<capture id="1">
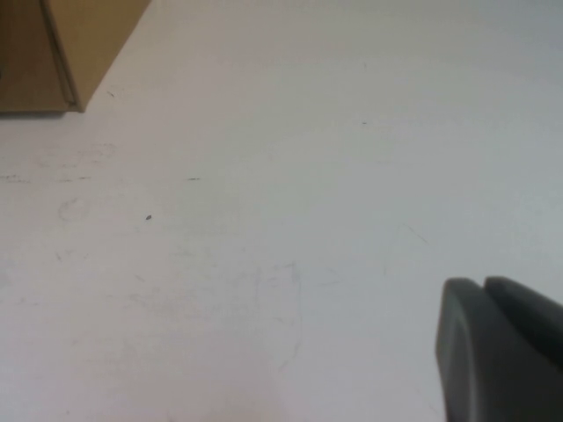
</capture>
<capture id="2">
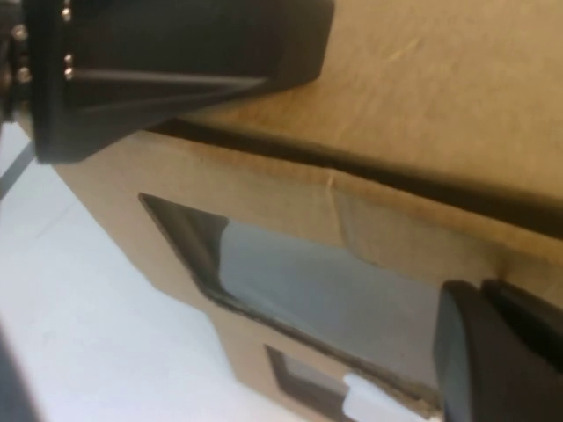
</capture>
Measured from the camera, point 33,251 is 0.590 m away.
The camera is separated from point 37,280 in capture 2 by 0.559 m.
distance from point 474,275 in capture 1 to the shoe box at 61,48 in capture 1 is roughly 0.343 m
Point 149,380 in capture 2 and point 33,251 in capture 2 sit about 0.237 m from each other.
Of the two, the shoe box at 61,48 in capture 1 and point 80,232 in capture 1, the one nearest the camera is point 80,232 in capture 1.
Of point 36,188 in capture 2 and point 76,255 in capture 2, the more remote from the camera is point 36,188 in capture 2.
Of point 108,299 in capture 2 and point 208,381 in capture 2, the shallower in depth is point 208,381 in capture 2.
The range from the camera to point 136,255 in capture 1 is 0.321 m.
